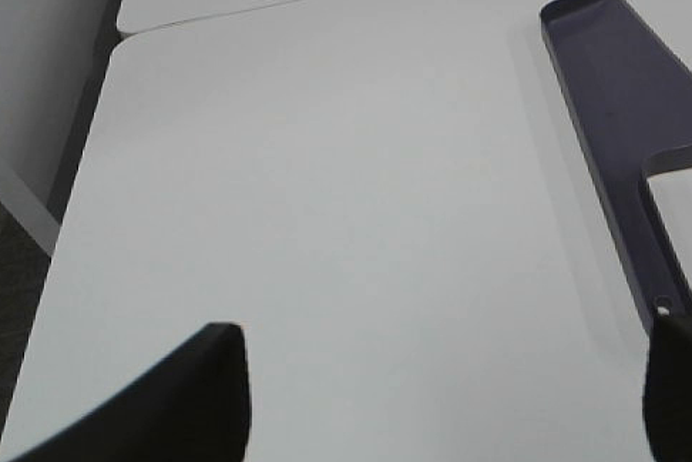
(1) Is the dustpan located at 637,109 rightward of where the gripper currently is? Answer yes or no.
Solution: yes
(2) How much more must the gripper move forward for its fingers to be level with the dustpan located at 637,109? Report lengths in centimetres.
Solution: 41.1
